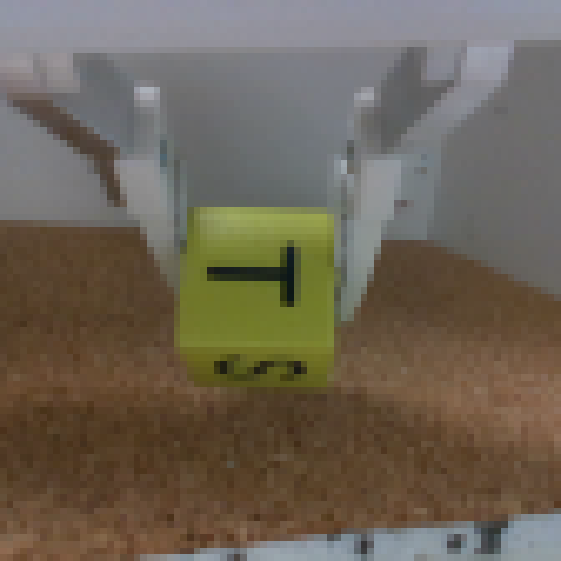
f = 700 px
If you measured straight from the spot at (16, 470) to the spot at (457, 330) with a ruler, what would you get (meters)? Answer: Best guess: 0.216 meters.
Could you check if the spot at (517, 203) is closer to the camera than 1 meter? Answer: yes
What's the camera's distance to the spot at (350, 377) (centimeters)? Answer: I'd say 25.1 centimeters.
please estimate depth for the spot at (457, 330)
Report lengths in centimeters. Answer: I'd say 32.7 centimeters.
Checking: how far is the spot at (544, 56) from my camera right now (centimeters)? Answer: Depth: 43.0 centimeters.
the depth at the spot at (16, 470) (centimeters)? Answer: Roughly 16.6 centimeters.
